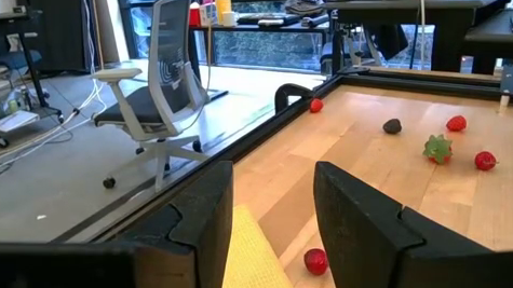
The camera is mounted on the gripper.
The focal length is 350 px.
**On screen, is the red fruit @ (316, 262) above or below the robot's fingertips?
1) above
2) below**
2

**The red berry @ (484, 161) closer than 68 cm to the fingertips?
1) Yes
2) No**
1

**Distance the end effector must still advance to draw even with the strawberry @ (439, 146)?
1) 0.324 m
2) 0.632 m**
1

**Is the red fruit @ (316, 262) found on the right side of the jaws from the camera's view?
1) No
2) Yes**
2

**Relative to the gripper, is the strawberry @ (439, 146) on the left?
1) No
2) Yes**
1

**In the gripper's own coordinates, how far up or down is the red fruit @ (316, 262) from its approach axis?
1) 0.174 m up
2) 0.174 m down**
2

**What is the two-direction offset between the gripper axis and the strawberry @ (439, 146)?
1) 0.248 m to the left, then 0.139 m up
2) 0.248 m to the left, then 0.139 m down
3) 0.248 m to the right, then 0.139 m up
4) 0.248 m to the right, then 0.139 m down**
4

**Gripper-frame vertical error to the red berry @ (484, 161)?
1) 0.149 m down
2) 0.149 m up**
1

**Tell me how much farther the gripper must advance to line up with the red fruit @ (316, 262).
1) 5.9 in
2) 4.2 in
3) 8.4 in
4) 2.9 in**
1

